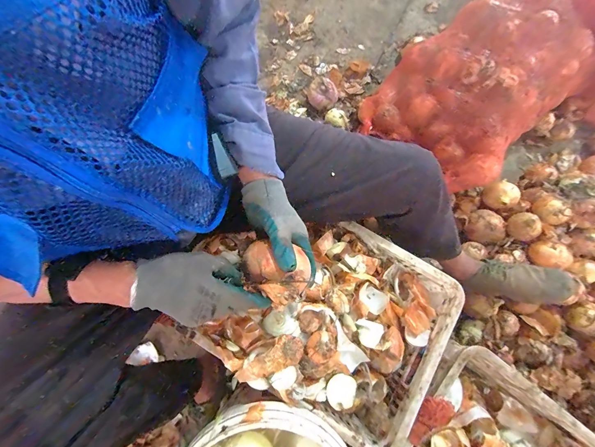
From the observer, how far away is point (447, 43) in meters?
0.808

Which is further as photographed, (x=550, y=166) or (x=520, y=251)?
(x=550, y=166)

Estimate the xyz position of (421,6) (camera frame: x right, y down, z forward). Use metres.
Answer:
(0.503, -0.879, 1.101)

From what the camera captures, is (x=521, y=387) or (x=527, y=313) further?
(x=527, y=313)

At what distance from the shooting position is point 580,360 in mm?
706

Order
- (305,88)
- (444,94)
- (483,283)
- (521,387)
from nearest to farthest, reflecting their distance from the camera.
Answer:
(521,387), (483,283), (444,94), (305,88)

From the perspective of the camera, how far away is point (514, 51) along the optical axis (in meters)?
0.742

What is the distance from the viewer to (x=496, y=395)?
0.622m

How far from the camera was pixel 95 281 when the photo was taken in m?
0.331

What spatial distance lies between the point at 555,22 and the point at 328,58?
0.645 meters

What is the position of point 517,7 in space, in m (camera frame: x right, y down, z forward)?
(0.602, -0.592, 0.742)

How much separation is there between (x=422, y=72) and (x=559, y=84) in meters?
0.366

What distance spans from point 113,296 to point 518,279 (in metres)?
0.812

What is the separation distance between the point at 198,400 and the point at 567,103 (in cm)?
142.2

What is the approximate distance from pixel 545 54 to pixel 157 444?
1.453 metres

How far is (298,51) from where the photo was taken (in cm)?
101.2

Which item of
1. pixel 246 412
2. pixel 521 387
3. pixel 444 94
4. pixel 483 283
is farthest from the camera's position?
pixel 444 94

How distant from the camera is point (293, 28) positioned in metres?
1.032

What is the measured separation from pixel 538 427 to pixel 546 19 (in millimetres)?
995

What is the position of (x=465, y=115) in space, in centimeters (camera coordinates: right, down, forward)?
(49.2, -31.5, 79.3)

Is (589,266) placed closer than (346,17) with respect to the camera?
Yes

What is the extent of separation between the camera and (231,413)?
44.2 centimetres

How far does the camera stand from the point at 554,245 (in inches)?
27.75
